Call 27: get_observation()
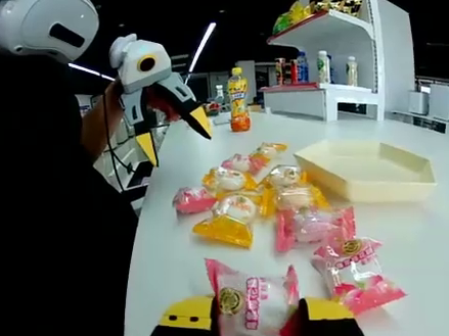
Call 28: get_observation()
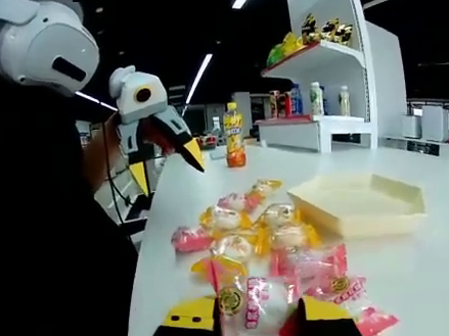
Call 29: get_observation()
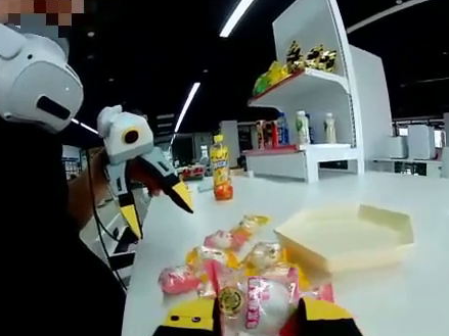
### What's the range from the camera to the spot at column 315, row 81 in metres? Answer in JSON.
{"result_m": 0.951}

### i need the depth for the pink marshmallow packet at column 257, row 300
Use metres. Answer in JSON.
{"result_m": 0.082}

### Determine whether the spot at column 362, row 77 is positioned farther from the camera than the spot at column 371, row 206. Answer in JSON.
{"result": true}

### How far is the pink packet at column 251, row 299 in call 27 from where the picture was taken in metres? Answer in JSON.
{"result_m": 0.082}

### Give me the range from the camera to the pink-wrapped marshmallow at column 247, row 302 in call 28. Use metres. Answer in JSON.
{"result_m": 0.082}

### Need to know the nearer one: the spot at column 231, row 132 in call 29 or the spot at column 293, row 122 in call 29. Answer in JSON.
{"result": "spot at column 293, row 122 in call 29"}

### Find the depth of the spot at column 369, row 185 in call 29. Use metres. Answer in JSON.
{"result_m": 0.654}

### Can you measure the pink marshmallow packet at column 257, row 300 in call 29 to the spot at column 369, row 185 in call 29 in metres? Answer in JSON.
{"result_m": 0.766}

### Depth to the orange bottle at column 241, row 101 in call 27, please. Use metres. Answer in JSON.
{"result_m": 0.674}

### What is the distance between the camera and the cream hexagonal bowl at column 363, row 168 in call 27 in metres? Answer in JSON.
{"result_m": 0.279}

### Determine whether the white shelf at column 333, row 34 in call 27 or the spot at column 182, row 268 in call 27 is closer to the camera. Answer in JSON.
{"result": "spot at column 182, row 268 in call 27"}

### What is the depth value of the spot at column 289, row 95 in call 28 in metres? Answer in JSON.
{"result_m": 1.352}

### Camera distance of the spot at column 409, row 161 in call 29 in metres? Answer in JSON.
{"result_m": 1.733}

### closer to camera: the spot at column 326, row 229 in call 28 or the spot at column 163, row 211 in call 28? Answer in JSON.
{"result": "spot at column 326, row 229 in call 28"}

